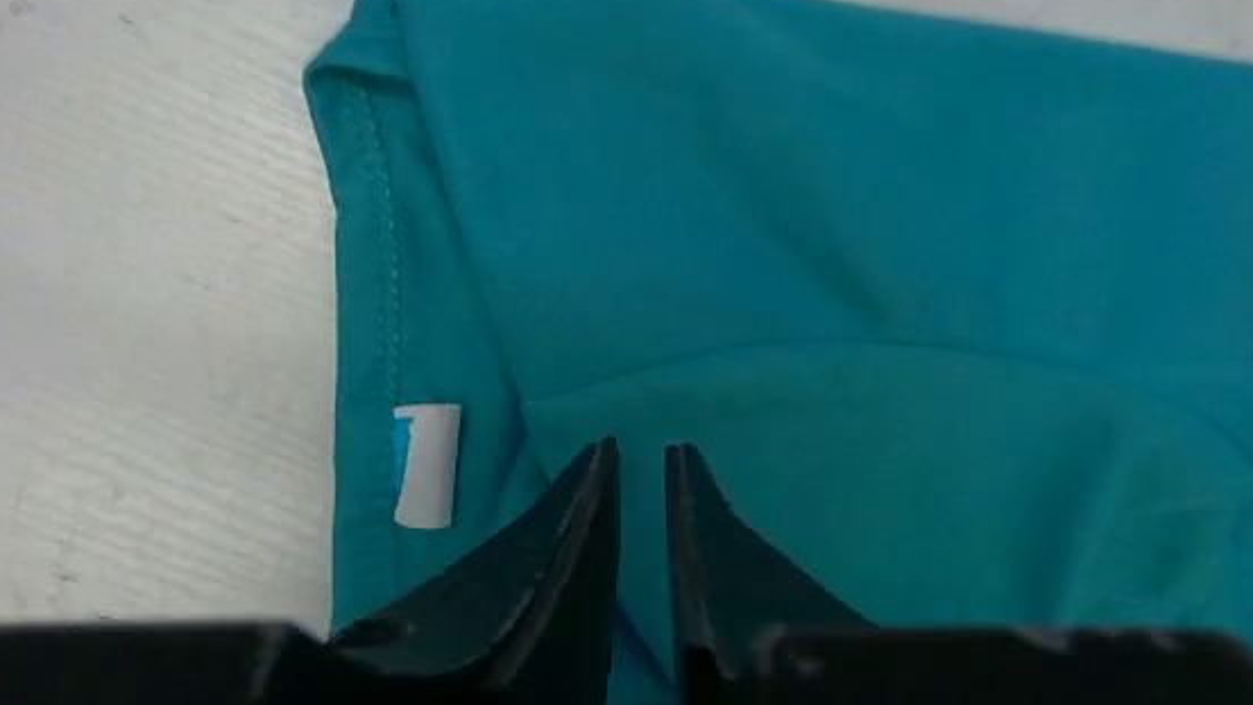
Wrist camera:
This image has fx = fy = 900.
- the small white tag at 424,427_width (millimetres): 12
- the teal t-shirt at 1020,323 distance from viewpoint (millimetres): 210
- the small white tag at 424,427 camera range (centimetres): 19
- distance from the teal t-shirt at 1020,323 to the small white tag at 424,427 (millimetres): 138
